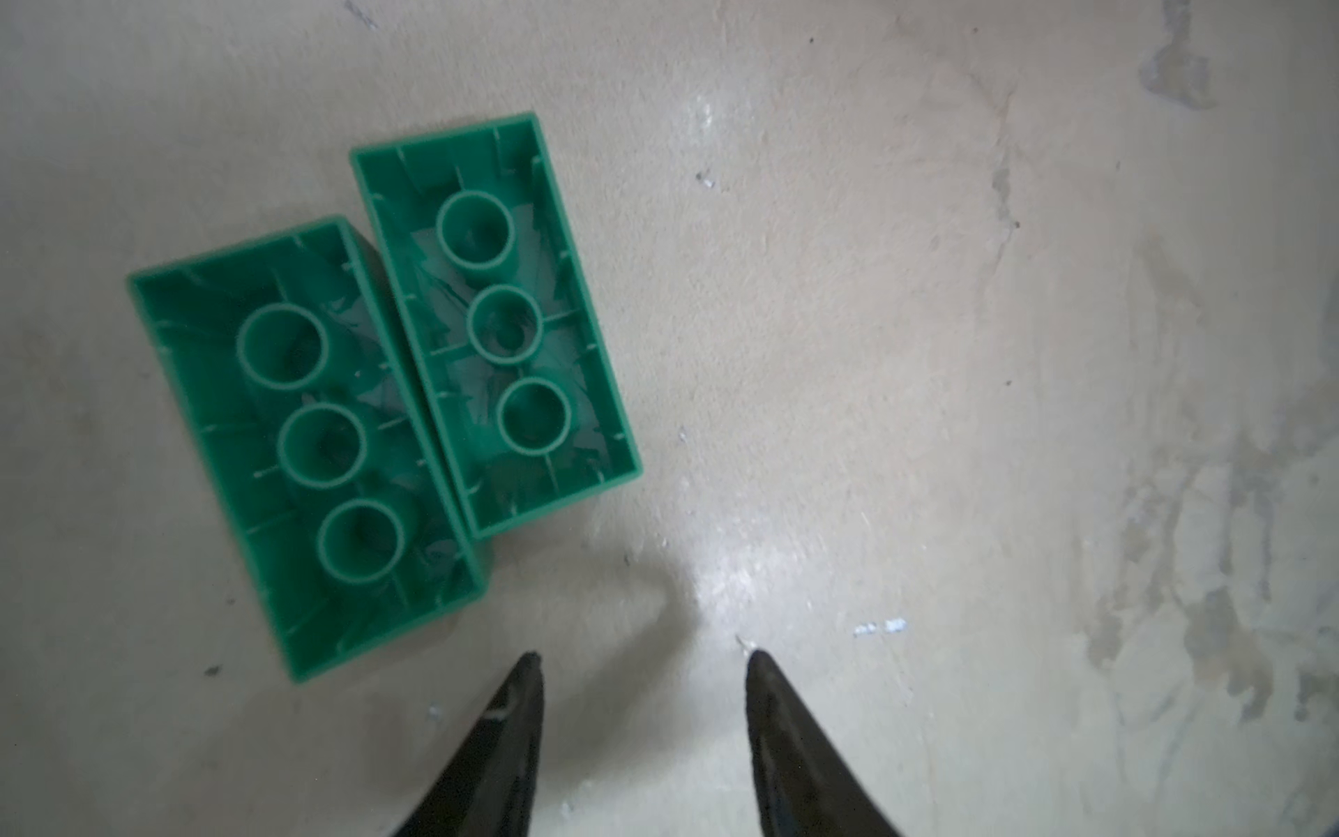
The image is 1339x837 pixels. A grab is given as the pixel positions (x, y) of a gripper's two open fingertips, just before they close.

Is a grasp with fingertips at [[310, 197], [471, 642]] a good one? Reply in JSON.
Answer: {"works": true}

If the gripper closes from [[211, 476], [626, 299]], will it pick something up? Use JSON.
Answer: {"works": true}

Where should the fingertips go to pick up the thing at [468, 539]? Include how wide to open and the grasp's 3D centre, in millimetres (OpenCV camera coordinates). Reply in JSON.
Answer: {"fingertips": [[197, 475], [637, 312]], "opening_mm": 88, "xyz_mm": [-42, -3, 95]}

